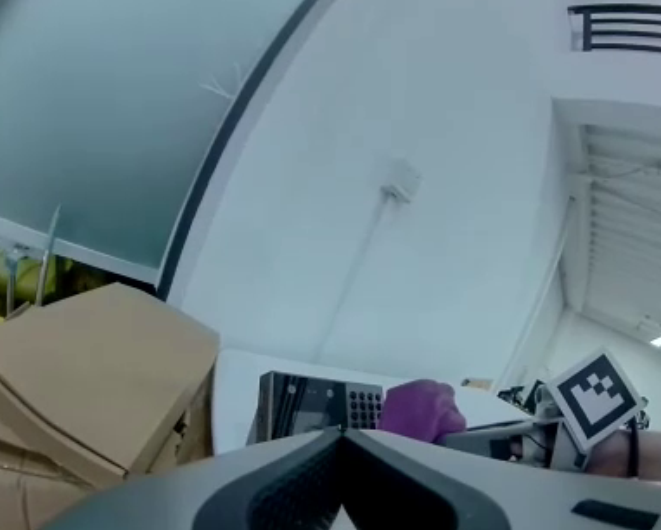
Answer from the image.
the point at (319, 120) depth (from camera) ... 49.3 cm
the point at (187, 137) depth (from camera) ... 65.8 cm
the point at (296, 170) depth (from camera) ... 49.3 cm
the point at (334, 409) depth (from camera) ... 24.6 cm
the point at (340, 349) depth (from camera) ... 66.7 cm
the point at (198, 168) depth (from camera) ... 69.1 cm
